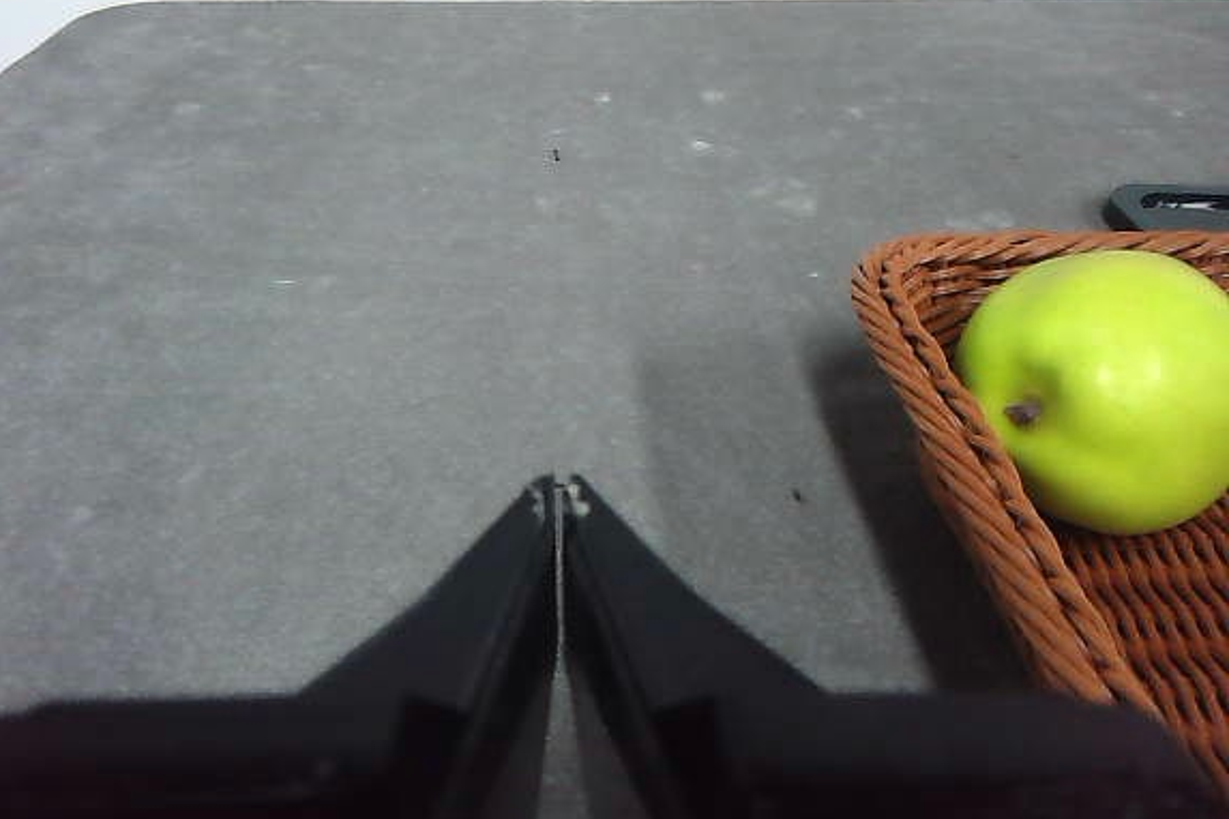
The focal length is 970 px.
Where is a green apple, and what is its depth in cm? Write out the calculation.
Position in the image: (1099, 386)
Edges: (1092, 251), (1092, 530)
Span in pixels = 530 - 251 = 279 px
Actual span: about 7.1 cm
Distance = focal length * actual span / span in pixels = 970 * 7.1 / 279 = 24.7 cm
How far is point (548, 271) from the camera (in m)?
0.409
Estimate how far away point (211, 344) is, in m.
0.364
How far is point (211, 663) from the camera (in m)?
0.249
